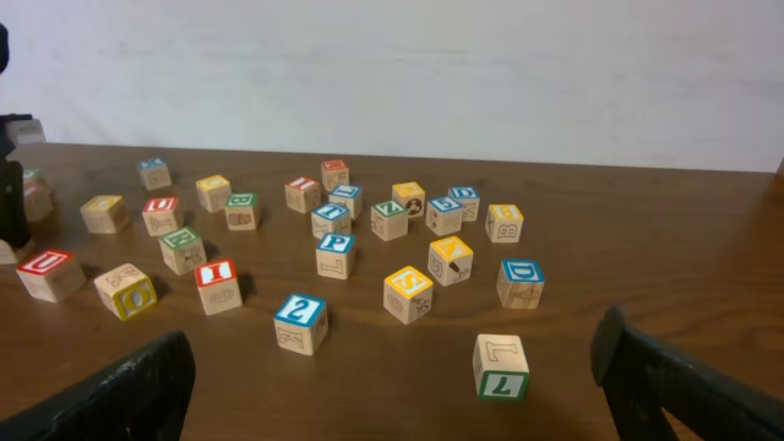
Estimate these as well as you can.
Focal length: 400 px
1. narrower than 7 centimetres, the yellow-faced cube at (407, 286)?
yep
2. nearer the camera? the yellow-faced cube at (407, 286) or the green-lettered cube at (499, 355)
It's the green-lettered cube.
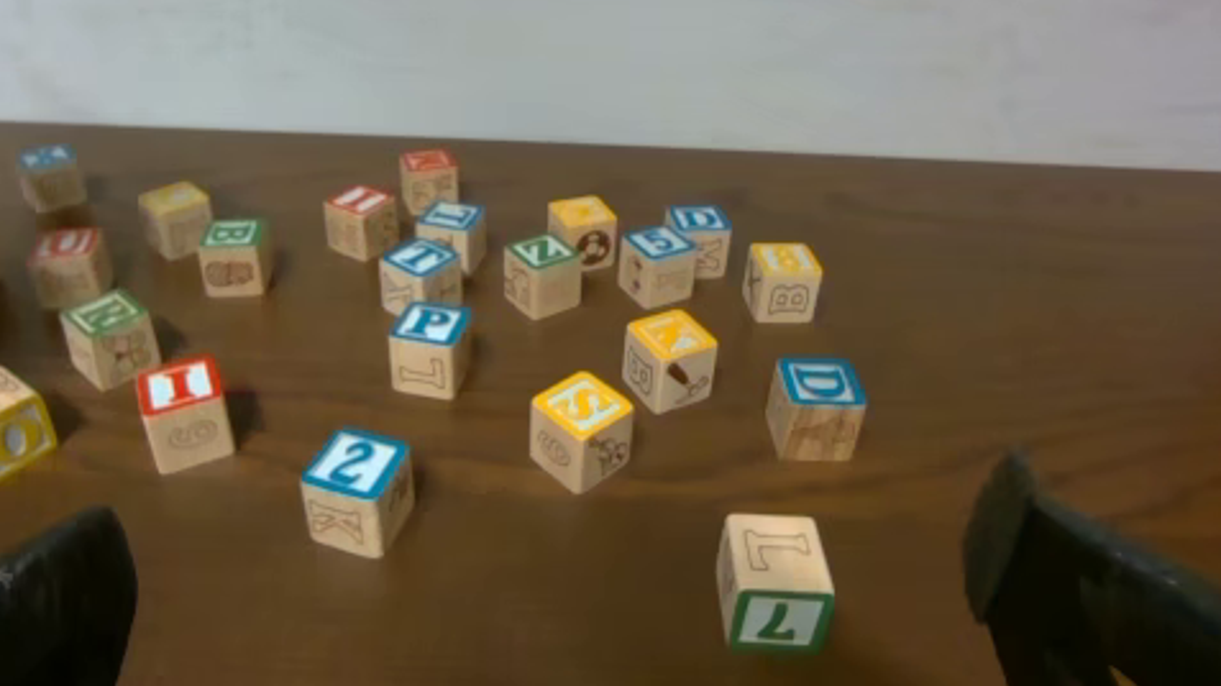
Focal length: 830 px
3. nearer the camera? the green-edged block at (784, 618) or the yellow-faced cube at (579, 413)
It's the green-edged block.
